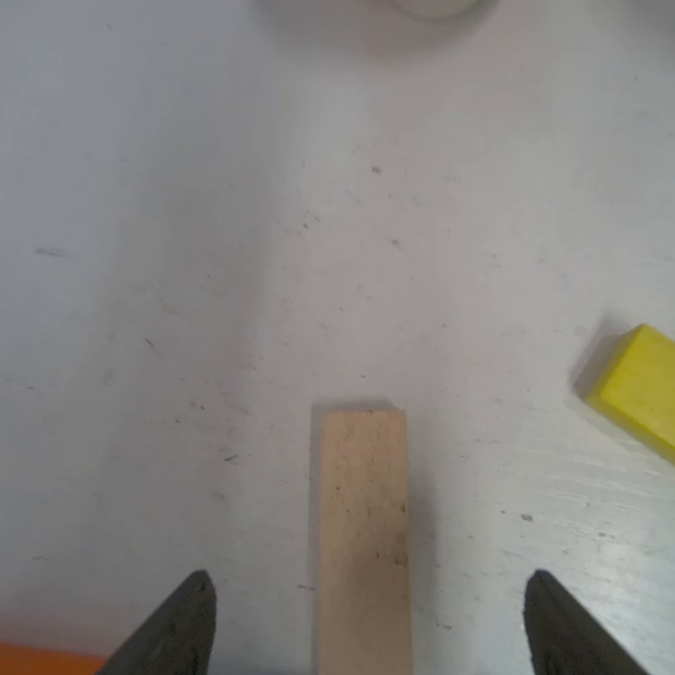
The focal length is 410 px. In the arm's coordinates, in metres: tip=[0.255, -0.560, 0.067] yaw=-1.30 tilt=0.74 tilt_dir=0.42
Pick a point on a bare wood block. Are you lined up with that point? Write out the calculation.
Bare wood block: pixel (364, 497)
Where the gripper would land if lowered straight down: (370, 546)
Gap right in the picture ~ -0.002 m
Gap up in the picture ~ 0.015 m
Picture right, in the arm's axes = (cos(yaw), sin(yaw)) = (cos(-1.30), sin(-1.30)) = (0.267, -0.964)
Picture up, in the arm's axes = (-sin(yaw), cos(yaw)) = (0.964, 0.267)
Move = gap right * picture right + gap up * picture up = -0.002 * (0.267, -0.964) + 0.015 * (0.964, 0.267) = (0.014, 0.006) m
New position = tip + move = (0.255, -0.560) + (0.014, 0.006) = (0.269, -0.554) m
Length of the move = sqrt(0.014**2 + 0.006**2) = 0.015 m
Lined up (within 0.02 m)? 0.015 < 0.02, so yes
